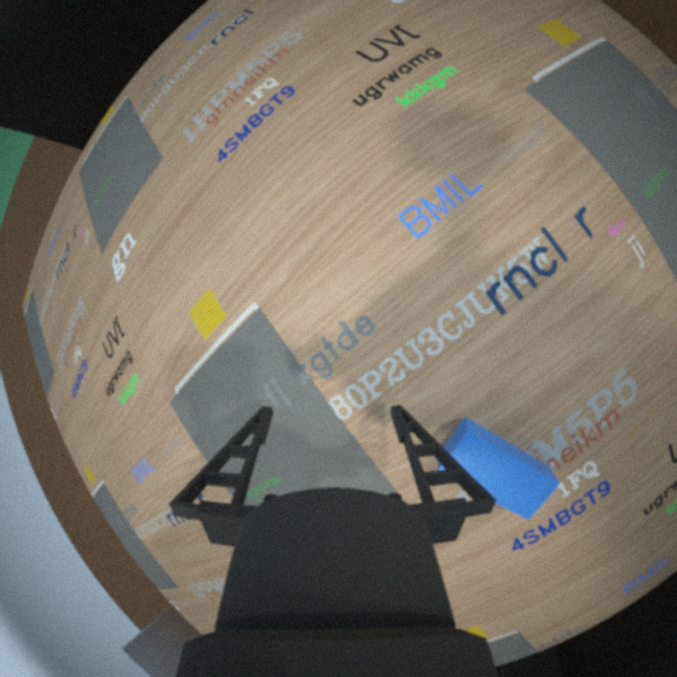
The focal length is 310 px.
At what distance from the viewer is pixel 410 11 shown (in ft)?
0.46

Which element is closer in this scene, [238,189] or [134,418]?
[238,189]

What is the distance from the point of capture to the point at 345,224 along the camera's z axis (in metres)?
0.17

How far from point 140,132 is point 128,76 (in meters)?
1.04

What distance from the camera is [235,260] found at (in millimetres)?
198

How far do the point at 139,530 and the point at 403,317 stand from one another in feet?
1.31

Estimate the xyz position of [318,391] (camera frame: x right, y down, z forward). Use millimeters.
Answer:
(-12, 32, 187)

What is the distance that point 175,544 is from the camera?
0.26 meters

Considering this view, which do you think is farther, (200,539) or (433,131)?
(200,539)

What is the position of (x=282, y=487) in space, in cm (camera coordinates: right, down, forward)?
(-4.0, 10.7, 20.3)

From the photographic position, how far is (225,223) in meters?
0.20

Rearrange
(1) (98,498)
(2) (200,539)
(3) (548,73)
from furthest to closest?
(1) (98,498), (2) (200,539), (3) (548,73)

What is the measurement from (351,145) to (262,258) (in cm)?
9.1

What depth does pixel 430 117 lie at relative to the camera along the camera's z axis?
0.15m

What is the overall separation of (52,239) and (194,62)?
322 mm

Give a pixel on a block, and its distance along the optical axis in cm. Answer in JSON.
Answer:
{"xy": [502, 468], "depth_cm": 13.7}

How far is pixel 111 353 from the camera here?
0.841 feet

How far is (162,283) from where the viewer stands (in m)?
0.22
